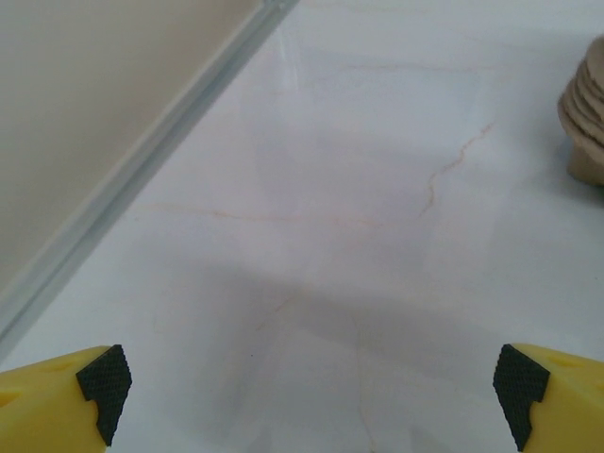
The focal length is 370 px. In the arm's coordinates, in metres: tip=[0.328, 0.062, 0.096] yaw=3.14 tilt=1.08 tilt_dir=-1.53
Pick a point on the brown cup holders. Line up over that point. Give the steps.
Brown cup holders: at (587, 123)
Where the gripper would land: (325, 419)
Error right in the picture ≈ 0.128 m
Error up in the picture ≈ 0.110 m
Picture right, in the arm's axes = (cos(yaw), sin(yaw)) = (cos(3.14), sin(3.14)) = (-1.000, 0.002)
Picture up, in the arm's axes = (-sin(yaw), cos(yaw)) = (-0.002, -1.000)
Move = error right × picture right + error up × picture up = 0.128 × (-1.000, 0.002) + 0.110 × (-0.002, -1.000) = (-0.128, -0.110) m
Goal = tip + move = (0.328, 0.062) + (-0.128, -0.110) = (0.200, -0.048) m
Distance to move = √((-0.128)² + (-0.110)²) = 0.169 m
Already lined up (within 0.02 m)? 0.169 ≥ 0.02, so no
